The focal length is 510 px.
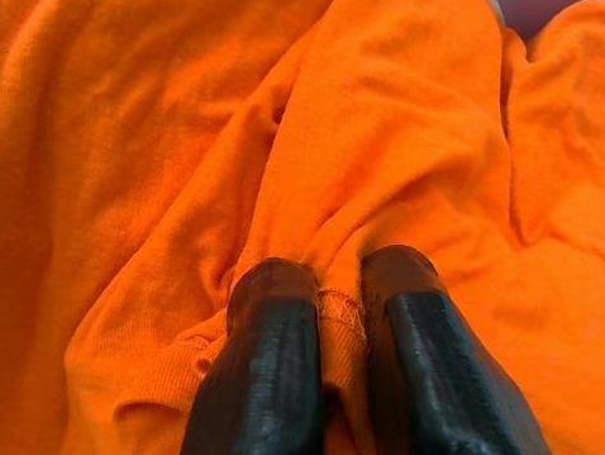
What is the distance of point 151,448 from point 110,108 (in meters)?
0.066

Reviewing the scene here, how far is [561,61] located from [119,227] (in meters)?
0.130

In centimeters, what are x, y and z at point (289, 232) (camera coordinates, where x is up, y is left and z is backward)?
(-0.1, 0.3, -10.3)

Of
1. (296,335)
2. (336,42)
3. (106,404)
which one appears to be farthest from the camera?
(336,42)

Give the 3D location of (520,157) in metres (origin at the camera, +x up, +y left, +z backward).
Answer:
(0.019, -0.060, -0.143)

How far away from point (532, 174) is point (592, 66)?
0.041 metres

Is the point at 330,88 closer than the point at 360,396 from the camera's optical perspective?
No

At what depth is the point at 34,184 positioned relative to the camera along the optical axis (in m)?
0.098

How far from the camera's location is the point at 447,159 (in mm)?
111

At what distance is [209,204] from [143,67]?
0.031 m

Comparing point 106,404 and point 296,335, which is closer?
point 296,335

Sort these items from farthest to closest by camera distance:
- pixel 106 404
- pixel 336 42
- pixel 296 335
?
pixel 336 42, pixel 106 404, pixel 296 335

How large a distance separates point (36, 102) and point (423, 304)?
0.078 metres

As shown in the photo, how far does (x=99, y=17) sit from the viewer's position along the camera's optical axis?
3.82 inches

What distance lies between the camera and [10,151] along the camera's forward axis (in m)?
0.093

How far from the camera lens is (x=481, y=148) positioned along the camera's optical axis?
0.119 metres

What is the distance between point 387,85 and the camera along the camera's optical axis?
114 mm

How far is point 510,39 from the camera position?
15.5 centimetres

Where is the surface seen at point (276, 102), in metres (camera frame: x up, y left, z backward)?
(0.028, 0.006, -0.115)

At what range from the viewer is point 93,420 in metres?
0.094

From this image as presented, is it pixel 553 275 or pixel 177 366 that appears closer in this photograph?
pixel 177 366

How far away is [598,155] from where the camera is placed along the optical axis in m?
0.149
